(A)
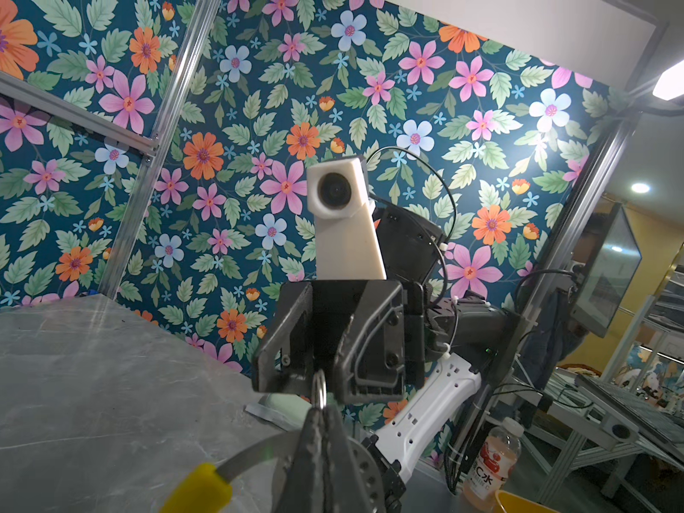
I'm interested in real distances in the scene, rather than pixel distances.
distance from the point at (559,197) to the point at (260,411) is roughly 809 millimeters
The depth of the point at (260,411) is 602 millimeters.
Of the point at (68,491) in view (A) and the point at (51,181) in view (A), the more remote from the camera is the point at (51,181) in view (A).
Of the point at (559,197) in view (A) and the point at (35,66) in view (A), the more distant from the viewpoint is the point at (559,197) in view (A).
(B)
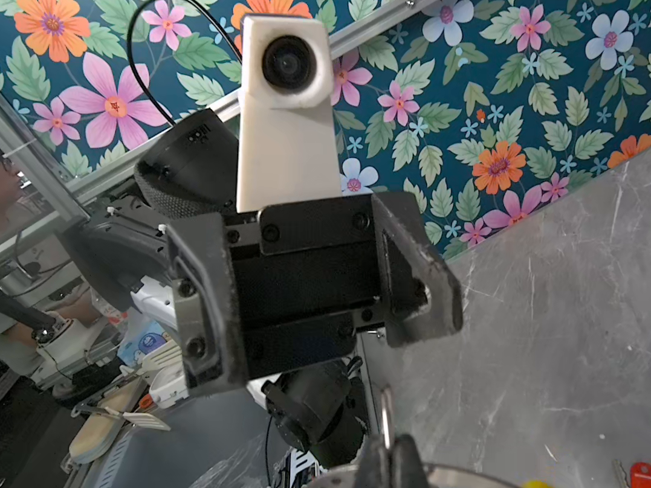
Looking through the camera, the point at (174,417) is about 786 millimeters away.
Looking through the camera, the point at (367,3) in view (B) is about 601 millimeters away.
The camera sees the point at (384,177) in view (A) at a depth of 718 millimeters.
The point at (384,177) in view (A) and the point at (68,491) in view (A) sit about 741 millimeters from each other.
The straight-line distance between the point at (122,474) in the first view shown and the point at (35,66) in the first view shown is 630 millimeters.
